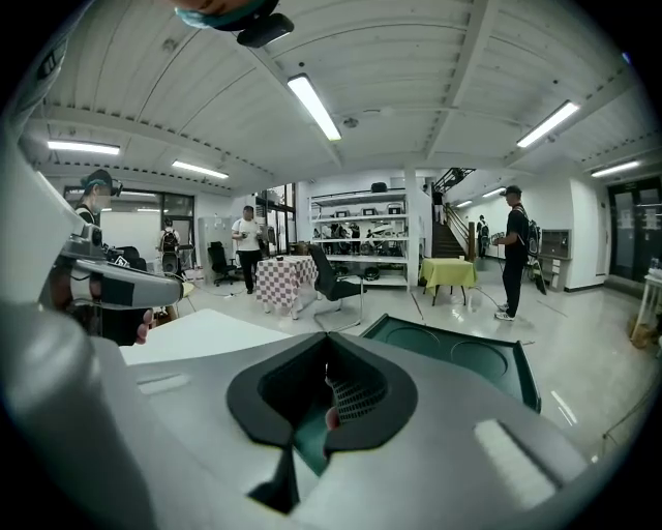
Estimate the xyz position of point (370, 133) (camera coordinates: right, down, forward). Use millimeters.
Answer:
(713, -2203, 2246)

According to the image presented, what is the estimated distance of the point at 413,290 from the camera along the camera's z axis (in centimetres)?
282.4

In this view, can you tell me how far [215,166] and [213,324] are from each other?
161.43 inches

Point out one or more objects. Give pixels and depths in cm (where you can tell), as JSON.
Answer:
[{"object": "box", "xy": [455, 356]}, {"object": "checkered table", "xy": [286, 278], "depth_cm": 190.2}]

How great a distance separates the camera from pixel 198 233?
3771 mm

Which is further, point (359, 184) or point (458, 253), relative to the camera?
point (359, 184)

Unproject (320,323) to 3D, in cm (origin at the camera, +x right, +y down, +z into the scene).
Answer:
(-11.9, 78.8, 185.5)

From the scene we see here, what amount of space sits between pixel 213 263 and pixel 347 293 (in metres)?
3.920

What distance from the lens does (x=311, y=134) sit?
7.441ft

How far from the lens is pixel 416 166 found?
111.26 inches

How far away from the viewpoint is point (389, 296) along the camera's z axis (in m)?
2.604

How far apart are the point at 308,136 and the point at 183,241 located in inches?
173.68

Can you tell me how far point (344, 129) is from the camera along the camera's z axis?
7.159ft

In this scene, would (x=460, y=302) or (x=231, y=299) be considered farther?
(x=231, y=299)

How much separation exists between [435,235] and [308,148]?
4.865 meters

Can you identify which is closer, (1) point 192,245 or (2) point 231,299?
(2) point 231,299

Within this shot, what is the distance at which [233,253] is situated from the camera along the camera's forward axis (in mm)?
4353

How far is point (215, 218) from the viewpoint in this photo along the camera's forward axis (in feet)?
12.603
